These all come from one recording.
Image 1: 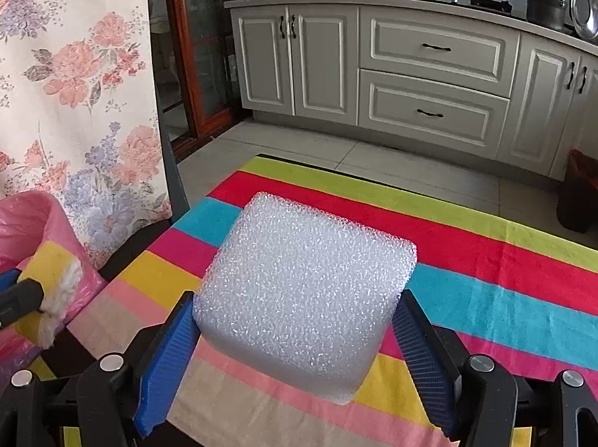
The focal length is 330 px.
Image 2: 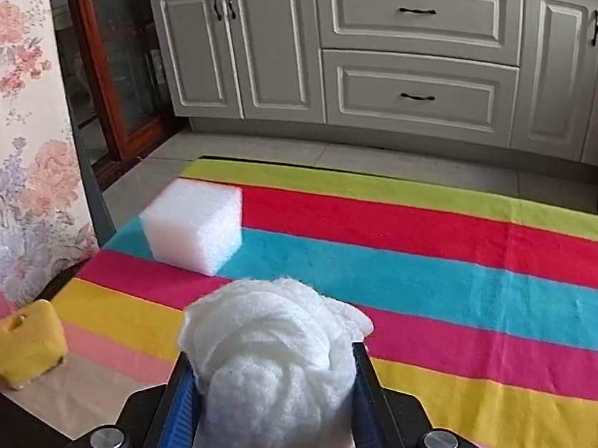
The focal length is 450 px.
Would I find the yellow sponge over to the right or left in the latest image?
left
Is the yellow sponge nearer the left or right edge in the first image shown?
left
